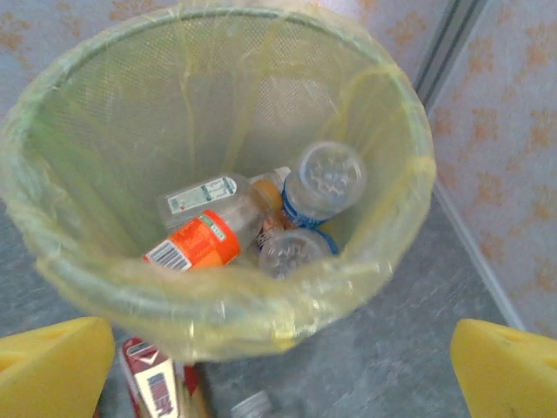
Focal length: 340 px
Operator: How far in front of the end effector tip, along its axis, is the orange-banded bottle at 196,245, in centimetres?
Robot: 19.0 cm
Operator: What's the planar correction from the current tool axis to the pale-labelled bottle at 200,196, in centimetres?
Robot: left by 9.1 cm; down by 8.3 cm
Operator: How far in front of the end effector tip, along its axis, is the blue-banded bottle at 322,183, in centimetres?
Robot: 20.8 cm
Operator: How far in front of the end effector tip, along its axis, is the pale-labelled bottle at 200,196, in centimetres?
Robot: 27.6 cm
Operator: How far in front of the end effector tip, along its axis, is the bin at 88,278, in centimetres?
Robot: 5.8 cm
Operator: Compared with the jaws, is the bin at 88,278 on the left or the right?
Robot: left
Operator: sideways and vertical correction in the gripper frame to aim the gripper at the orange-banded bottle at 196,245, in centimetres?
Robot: left by 7.7 cm; down by 9.2 cm
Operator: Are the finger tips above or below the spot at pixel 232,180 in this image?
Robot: below
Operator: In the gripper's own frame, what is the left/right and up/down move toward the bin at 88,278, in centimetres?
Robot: left by 9.1 cm; down by 2.7 cm
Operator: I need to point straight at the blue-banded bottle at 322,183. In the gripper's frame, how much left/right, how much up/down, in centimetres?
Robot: right by 3.5 cm; down by 4.0 cm
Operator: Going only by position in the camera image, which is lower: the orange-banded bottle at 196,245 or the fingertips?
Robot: the fingertips
